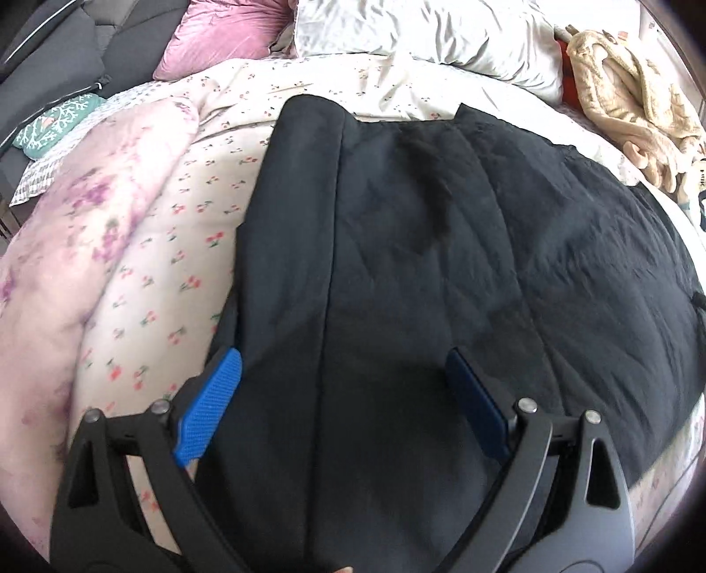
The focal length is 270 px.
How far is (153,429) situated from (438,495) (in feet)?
0.340

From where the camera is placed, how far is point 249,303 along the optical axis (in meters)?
0.124

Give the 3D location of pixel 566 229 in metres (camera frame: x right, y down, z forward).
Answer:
(0.186, -0.041, 0.166)

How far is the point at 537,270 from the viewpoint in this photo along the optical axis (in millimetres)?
154

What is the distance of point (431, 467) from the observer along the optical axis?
0.280 feet

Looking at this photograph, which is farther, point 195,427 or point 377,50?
point 377,50

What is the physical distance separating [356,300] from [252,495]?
0.105 meters

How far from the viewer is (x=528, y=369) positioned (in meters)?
0.114

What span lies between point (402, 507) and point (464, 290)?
11.6 cm

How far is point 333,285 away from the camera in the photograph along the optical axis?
0.141 meters

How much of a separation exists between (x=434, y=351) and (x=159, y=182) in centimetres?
28.3

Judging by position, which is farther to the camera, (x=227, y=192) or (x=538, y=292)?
(x=227, y=192)

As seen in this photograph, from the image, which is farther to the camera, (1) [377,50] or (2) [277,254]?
(1) [377,50]

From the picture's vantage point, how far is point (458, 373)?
9.9 cm

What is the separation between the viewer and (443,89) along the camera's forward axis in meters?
0.293

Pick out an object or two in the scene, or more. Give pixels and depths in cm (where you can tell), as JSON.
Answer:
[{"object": "grey pillow", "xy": [423, 31]}, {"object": "pink pillow", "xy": [220, 35]}, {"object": "white sheet", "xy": [185, 246], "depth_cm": 18.6}, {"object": "beige plush toy", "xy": [631, 102]}, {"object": "pink floral duvet", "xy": [79, 246]}, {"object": "black garment", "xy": [441, 246], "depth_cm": 15.5}]

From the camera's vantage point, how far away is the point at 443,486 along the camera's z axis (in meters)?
0.079

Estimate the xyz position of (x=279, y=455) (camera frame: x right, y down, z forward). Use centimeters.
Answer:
(-2.6, 7.2, 9.2)
